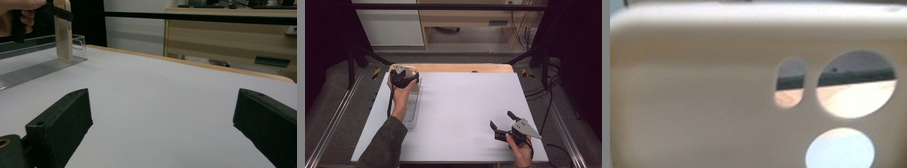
Estimate the true distance between the point at (721,104) and the point at (854,78).
[A] 217.7 inches
[B] 61.3 inches
[C] 115.6 inches
[D] 410.2 inches
[B]
Give me the depth of the point at (809,38).
[A] 5.6 inches
[B] 11.8 inches
[C] 2.7 inches
[D] 24.7 inches
[C]
What's the depth to the point at (660,150)?
[A] 3.1 inches
[B] 1.4 inches
[A]
i need the depth for the point at (721,104)
[A] 2.9 inches
[B] 5.6 inches
[A]
